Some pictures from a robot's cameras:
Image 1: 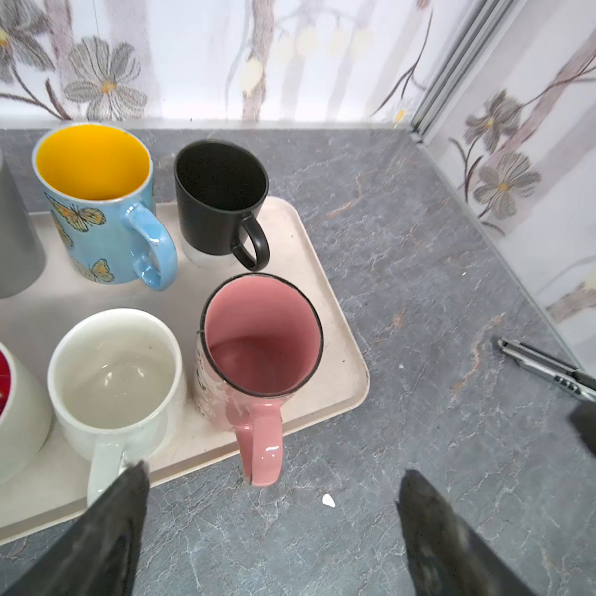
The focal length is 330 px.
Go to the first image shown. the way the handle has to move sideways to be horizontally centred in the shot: right.
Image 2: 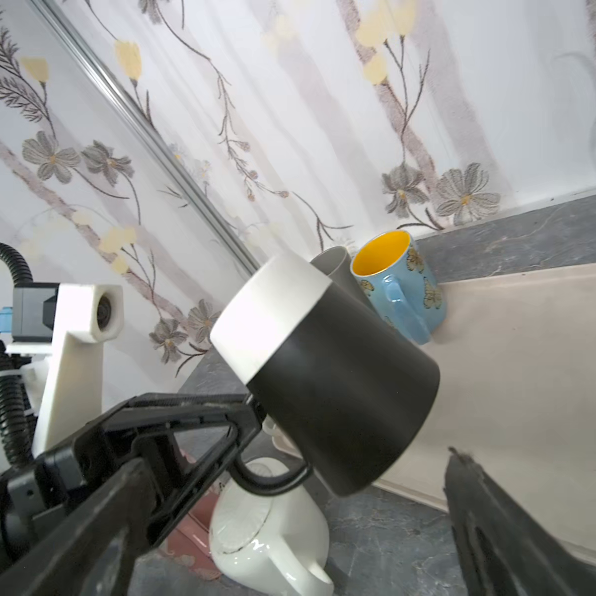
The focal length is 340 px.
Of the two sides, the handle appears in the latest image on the right.
